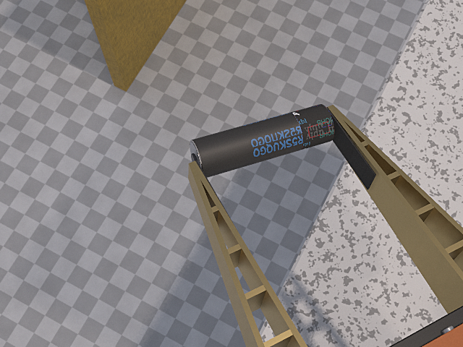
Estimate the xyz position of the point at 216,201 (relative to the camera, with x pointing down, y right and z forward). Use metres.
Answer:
(0.012, -0.006, 0.268)

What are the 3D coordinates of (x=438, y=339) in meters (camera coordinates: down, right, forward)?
(0.061, 0.077, 0.237)

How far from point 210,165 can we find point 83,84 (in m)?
1.20

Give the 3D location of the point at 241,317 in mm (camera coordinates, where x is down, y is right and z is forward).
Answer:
(56, 4, 250)

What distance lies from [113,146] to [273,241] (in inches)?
15.63

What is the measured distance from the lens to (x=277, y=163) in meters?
1.36

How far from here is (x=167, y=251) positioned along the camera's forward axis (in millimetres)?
1291

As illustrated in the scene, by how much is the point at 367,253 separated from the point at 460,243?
14.9 centimetres

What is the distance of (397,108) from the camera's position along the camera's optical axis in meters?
0.45

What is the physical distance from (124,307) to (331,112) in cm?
103.0

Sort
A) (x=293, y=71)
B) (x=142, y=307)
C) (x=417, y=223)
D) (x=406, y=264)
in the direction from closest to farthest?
(x=417, y=223)
(x=406, y=264)
(x=142, y=307)
(x=293, y=71)

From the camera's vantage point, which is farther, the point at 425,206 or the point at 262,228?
the point at 262,228

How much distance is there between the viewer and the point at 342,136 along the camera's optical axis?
0.966ft

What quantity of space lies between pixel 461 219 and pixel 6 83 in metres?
1.22

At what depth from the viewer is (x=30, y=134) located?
54.33 inches

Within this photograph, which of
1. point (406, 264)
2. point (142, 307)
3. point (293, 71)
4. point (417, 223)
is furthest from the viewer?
point (293, 71)

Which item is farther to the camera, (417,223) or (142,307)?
(142,307)

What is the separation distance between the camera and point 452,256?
0.882 feet

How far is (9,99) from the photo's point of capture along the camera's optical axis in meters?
1.41

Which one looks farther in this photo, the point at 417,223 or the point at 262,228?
the point at 262,228

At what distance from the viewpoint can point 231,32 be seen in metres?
1.47

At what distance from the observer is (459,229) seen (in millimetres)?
265

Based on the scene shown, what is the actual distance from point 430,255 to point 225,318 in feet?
3.33
